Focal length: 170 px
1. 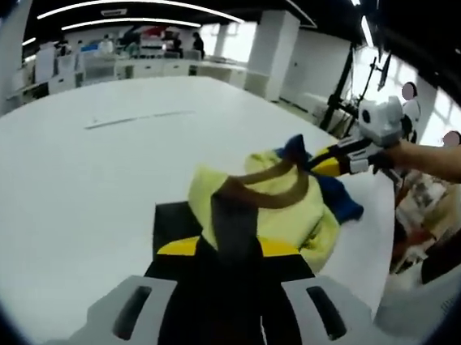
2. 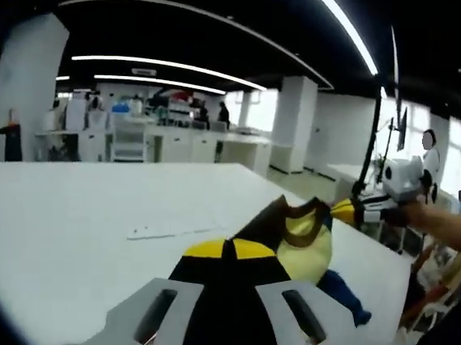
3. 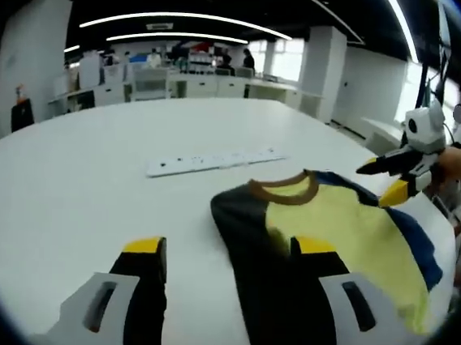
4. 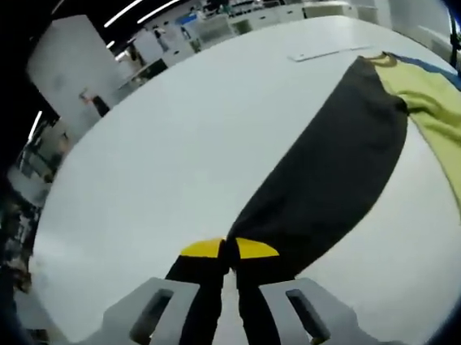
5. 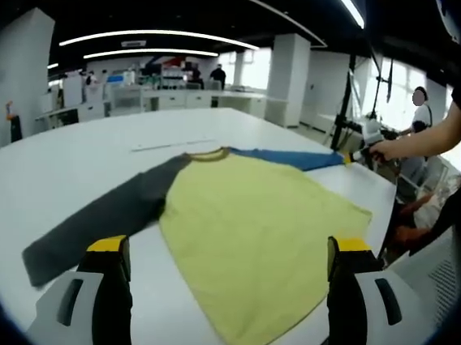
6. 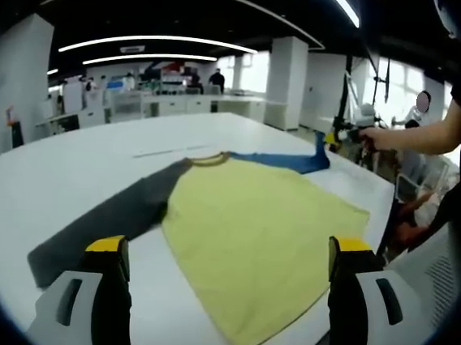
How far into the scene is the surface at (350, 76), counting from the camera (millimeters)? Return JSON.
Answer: {"value_mm": 614}
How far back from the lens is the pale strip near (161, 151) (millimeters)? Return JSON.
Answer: {"value_mm": 508}
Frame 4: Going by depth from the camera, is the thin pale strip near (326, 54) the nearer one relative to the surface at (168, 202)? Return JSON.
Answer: {"value": false}
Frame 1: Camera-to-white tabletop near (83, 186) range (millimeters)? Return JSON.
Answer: {"value_mm": 170}
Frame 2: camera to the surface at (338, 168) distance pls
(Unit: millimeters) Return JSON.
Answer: {"value_mm": 1928}
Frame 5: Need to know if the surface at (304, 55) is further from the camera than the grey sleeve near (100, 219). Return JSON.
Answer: {"value": true}
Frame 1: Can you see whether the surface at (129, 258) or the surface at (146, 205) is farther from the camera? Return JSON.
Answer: {"value": "surface at (146, 205)"}
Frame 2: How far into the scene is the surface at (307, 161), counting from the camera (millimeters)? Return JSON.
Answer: {"value_mm": 4721}
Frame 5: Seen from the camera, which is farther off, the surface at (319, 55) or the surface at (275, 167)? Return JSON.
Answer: {"value": "surface at (319, 55)"}
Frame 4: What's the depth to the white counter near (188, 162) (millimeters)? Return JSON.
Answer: {"value_mm": 255}
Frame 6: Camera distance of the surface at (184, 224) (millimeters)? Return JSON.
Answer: {"value_mm": 253}
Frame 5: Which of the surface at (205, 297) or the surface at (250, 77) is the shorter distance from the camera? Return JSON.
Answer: {"value": "surface at (205, 297)"}
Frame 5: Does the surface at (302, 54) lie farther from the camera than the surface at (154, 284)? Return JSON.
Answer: {"value": true}
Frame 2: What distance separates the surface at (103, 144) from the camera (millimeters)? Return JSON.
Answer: {"value_mm": 1667}
